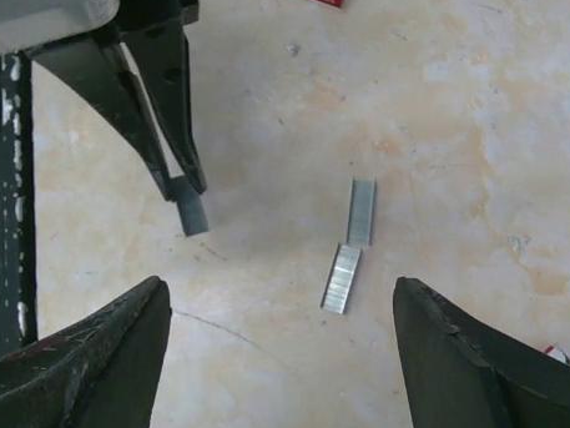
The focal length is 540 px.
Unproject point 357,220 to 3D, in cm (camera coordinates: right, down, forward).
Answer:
(4.0, 0.3, 29.6)

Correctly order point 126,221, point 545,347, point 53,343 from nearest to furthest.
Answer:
point 53,343 → point 545,347 → point 126,221

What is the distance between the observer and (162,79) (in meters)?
0.21

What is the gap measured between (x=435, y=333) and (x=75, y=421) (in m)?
0.07

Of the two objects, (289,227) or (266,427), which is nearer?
(266,427)

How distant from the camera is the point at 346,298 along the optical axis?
0.29 meters

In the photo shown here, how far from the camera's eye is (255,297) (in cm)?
29.2

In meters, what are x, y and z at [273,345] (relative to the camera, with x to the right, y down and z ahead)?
(-0.006, 0.069, 0.284)

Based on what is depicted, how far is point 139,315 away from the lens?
0.394 feet

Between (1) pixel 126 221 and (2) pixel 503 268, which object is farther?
(1) pixel 126 221

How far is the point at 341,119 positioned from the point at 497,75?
3.72 inches

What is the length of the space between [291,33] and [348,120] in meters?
0.07

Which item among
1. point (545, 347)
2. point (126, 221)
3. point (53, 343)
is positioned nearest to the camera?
point (53, 343)

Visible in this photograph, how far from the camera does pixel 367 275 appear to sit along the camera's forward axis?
0.948ft

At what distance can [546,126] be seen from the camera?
0.983 ft

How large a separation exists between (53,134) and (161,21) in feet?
0.61

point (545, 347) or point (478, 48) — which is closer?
point (545, 347)

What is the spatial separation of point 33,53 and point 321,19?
201mm

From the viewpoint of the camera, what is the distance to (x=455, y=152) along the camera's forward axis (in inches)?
11.85

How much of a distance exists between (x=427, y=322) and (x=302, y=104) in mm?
224

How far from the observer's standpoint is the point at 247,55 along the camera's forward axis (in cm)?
33.0

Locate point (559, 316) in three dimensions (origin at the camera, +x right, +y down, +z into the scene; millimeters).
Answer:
(142, 53, 273)

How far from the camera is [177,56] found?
20.1cm
